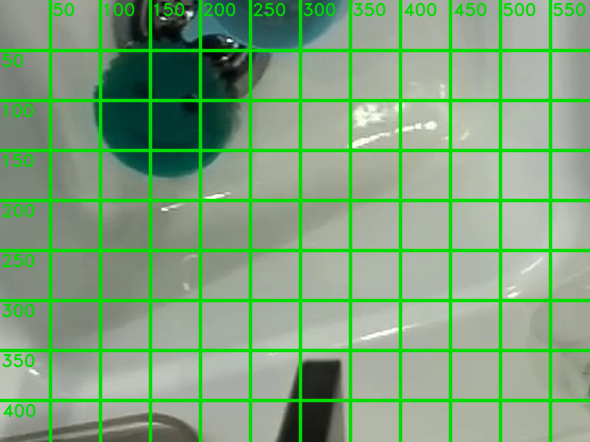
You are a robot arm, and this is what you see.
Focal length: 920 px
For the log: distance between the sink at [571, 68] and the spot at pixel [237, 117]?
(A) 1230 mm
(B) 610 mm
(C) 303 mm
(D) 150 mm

C

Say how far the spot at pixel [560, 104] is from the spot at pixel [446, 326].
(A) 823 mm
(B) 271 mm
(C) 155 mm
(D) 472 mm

C

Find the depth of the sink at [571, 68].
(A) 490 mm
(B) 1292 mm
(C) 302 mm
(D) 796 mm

A

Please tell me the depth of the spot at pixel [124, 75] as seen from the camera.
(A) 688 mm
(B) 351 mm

A

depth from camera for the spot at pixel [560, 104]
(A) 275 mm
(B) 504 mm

B

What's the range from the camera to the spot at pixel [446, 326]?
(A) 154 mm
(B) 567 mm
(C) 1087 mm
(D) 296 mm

B

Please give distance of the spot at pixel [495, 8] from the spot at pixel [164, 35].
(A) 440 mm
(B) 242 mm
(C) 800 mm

B

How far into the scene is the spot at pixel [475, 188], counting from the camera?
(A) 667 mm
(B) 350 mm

A

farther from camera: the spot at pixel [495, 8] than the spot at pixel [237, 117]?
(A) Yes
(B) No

B

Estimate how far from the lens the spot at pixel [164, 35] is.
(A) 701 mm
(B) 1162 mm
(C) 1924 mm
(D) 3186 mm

A

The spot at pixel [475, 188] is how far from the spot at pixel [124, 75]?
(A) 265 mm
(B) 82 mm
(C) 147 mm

A

